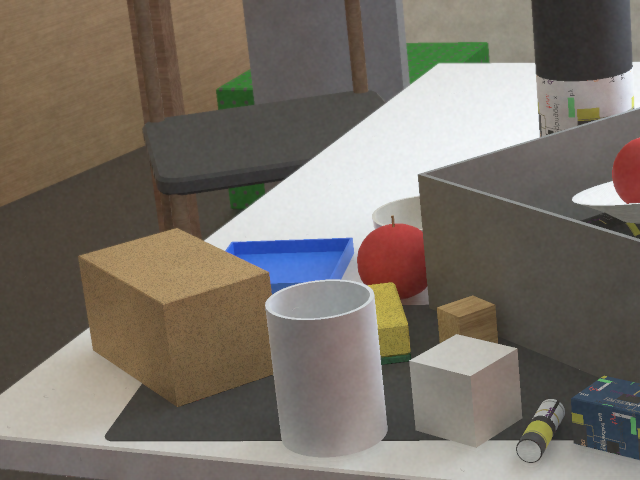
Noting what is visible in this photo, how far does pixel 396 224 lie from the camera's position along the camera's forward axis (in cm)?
143.9

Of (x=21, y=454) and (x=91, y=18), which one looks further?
(x=91, y=18)

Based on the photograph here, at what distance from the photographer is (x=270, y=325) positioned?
116.2cm

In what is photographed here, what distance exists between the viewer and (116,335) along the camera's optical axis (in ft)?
4.422

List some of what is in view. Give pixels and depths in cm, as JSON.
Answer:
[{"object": "block", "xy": [468, 319], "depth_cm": 130.4}]

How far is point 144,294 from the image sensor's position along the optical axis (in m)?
1.274

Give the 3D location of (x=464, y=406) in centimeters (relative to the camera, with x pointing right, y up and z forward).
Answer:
(10.1, -11.6, 115.4)

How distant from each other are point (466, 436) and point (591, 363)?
14.3 cm

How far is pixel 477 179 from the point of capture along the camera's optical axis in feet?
4.631

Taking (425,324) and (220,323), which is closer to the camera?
(220,323)

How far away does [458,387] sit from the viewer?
1.153m

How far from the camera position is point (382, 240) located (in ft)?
4.652

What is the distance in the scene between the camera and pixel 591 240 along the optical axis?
47.78 inches

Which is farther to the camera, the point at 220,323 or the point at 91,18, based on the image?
the point at 91,18

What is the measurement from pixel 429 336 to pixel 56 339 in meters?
2.051

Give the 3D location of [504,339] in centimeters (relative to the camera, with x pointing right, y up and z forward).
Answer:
(14.9, -8.0, 133.7)

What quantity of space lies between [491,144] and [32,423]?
768 millimetres

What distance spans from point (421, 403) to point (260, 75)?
2.323m
